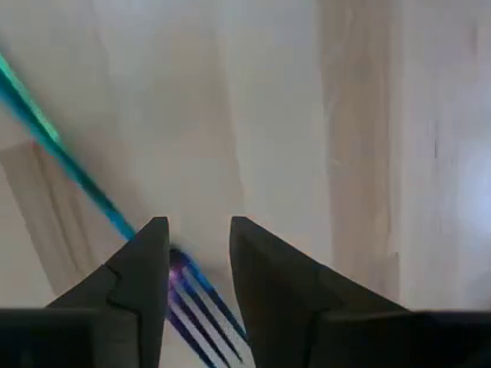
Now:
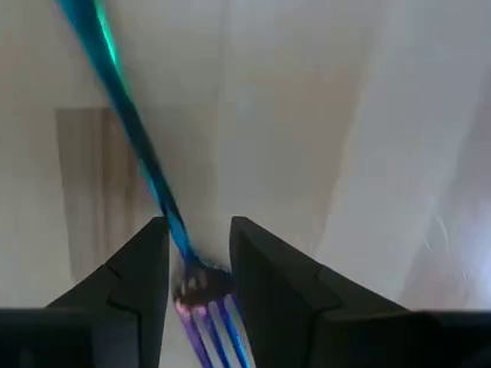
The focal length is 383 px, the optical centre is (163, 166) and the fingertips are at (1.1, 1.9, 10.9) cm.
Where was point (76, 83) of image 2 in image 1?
[1, 125]
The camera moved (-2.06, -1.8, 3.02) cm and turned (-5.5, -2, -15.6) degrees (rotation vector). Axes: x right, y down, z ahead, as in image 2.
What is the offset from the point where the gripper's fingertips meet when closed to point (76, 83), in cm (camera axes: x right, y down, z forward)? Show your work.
Match in image 1: (1, 125)
Lens distortion: small
With the camera's turn undone = (1, 125) rotated by (5.5, 2, 15.6) degrees = (35, 48)
Disparity in x = 35 - 76 = -41 px
Pixels from centre = 35 - 163 = -128 px
Depth = (focal length · move right - pixels from centre · move ahead) / disparity = (383 · (-2.06) - (-128) · 3.02) / (-41) = (-788.98 - (-386.56)) / (-41) = -402.42 / (-41) = 9.8 cm
Right of the camera = (x - centre x) · depth / focal length = (76 - 163) · 9.8 / 383 = -2.2 cm
Down from the camera = (y - centre y) · depth / focal length = (83 - 166) · 9.8 / 383 = -2.1 cm
From the fingertips = (right, down, depth) - fingertips = (-2.2, -2.1, 9.8) - (1.1, 1.9, 10.9) = (-3.3, -4.0, -1.1) cm
Between the fingers? no
